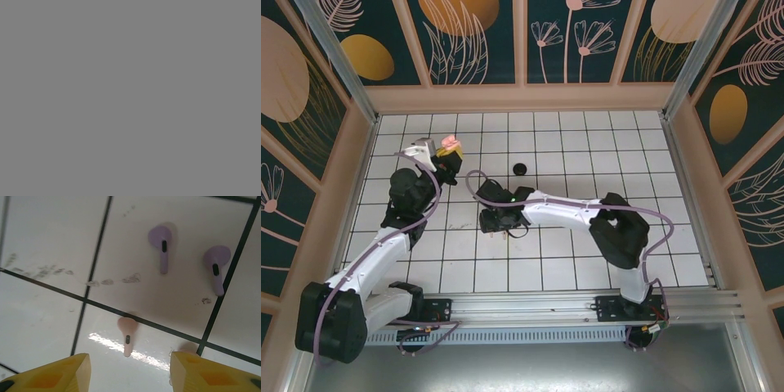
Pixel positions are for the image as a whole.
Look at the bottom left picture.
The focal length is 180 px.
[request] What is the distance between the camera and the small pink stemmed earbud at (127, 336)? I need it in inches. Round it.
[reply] Approximately 5 in.
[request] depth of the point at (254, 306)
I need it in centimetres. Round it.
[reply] 12 cm or so.
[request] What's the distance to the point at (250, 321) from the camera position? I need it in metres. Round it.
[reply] That's 0.12 m.
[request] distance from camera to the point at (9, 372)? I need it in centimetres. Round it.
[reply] It's 18 cm away.
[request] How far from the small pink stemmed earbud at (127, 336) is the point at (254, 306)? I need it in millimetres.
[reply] ~90 mm
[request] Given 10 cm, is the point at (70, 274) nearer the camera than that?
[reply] No
